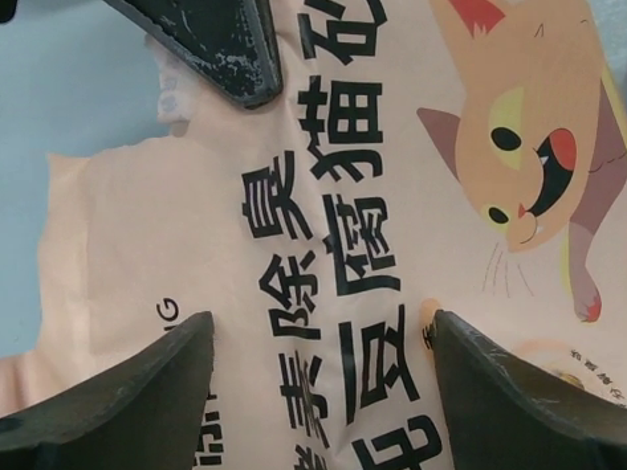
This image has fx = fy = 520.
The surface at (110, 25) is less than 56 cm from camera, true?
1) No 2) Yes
2
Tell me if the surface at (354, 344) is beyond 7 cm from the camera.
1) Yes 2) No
1
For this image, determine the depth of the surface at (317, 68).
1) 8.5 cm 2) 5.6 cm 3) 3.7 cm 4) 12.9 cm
4
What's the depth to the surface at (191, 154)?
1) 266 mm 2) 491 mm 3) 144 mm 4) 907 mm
3
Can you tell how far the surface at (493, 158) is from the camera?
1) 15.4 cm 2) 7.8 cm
1
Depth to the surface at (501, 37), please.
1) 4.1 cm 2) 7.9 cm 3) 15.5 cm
3
